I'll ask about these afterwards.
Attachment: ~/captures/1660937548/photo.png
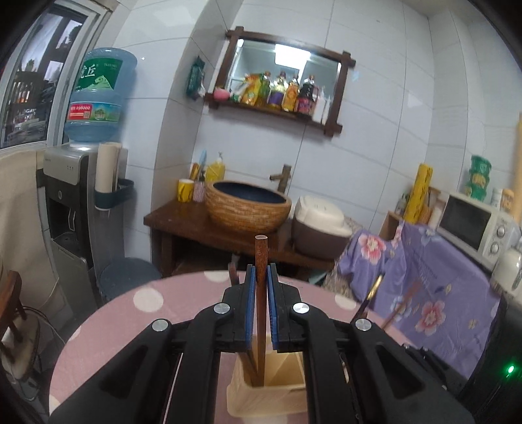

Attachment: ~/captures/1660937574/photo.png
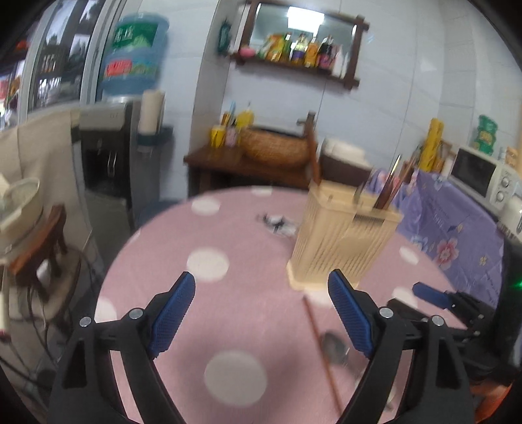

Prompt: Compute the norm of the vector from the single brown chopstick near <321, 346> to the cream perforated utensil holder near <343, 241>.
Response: approx. 14.5 cm

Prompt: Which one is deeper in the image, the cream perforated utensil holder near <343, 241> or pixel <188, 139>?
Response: pixel <188, 139>

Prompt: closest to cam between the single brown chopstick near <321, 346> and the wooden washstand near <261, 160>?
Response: the single brown chopstick

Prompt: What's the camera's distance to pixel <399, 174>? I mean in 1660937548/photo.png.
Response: approx. 105.4 cm

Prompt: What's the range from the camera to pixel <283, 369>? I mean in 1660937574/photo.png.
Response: approx. 18.5 cm

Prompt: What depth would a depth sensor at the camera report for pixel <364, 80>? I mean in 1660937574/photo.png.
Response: approx. 89.3 cm

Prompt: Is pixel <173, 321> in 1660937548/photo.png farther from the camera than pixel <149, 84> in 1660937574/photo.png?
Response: nope

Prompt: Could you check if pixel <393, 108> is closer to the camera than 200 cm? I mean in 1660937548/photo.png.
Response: yep

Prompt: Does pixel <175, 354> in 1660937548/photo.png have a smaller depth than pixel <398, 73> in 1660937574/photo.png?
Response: yep

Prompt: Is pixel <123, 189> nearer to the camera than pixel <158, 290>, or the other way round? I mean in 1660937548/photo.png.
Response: pixel <158, 290>

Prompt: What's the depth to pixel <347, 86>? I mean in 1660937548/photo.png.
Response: approx. 90.4 cm

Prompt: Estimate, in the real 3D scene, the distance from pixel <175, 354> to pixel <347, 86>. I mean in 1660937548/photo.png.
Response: approx. 130.2 cm

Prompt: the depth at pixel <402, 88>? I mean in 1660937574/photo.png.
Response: approx. 85.7 cm

